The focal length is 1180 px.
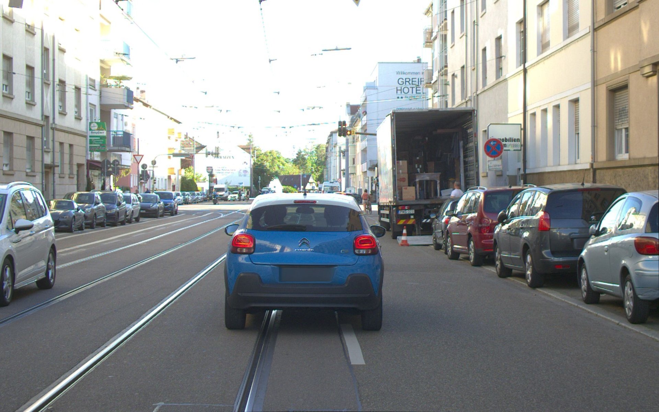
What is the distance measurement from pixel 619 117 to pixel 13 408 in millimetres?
22626

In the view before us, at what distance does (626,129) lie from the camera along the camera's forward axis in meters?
28.4

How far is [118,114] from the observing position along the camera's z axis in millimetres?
76639

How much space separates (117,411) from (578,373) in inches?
157

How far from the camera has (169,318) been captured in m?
13.9

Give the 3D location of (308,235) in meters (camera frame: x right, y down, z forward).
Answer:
(-0.19, 0.34, 11.91)

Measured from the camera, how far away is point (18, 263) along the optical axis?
1546 cm

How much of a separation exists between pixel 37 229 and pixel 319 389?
338 inches

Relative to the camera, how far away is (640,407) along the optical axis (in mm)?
8399

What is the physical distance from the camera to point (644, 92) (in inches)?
1034

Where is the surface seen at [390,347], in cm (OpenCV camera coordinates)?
(61, 141, 1141)

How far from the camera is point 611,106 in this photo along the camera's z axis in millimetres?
29224

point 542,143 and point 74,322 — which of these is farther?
point 542,143

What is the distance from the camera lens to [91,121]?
6596 centimetres

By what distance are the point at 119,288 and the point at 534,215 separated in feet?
22.1

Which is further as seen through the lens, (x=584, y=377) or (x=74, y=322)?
(x=74, y=322)

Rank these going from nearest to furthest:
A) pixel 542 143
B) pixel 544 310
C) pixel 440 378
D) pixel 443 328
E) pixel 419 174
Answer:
pixel 440 378
pixel 443 328
pixel 544 310
pixel 542 143
pixel 419 174

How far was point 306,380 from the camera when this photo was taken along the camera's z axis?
9469 mm

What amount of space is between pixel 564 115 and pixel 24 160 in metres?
26.0

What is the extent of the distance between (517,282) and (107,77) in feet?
181

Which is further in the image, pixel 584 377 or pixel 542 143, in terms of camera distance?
pixel 542 143

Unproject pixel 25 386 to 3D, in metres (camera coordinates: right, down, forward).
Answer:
(-2.31, 1.41, 9.02)

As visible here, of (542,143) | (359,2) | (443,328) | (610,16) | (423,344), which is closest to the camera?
(423,344)
